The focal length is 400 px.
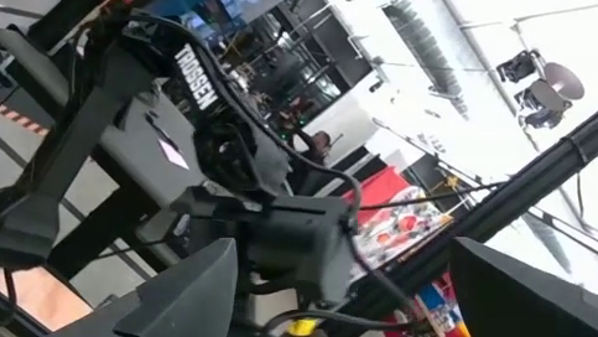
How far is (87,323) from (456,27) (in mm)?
4496

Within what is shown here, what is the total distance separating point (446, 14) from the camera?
4.019m

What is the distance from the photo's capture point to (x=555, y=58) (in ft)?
10.396

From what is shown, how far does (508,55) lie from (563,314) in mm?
4155

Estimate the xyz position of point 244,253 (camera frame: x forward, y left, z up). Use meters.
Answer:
(0.296, 0.040, -0.063)

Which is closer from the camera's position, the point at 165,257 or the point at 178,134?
the point at 165,257

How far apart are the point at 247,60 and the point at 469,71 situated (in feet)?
7.438

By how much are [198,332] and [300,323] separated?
0.252 m

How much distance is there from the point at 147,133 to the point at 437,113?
3905 millimetres

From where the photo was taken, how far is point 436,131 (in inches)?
172.26

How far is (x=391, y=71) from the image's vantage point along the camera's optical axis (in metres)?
4.395

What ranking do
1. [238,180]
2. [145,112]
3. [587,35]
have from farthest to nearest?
[587,35] > [145,112] > [238,180]

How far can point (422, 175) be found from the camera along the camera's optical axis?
4.442 meters

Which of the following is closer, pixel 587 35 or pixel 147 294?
pixel 147 294

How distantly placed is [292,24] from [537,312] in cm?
455.7

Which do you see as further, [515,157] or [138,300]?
[515,157]

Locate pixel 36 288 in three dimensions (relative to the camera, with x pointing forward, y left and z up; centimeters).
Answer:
(56.6, 37.8, -17.2)

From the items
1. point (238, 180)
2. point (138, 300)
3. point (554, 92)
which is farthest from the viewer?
point (554, 92)

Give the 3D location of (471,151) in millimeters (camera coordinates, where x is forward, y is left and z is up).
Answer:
(4206, -1808, 173)

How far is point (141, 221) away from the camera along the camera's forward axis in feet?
2.643

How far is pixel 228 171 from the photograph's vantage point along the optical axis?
0.311 meters

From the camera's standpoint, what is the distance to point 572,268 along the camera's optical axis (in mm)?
3754

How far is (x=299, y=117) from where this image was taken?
4.472 meters
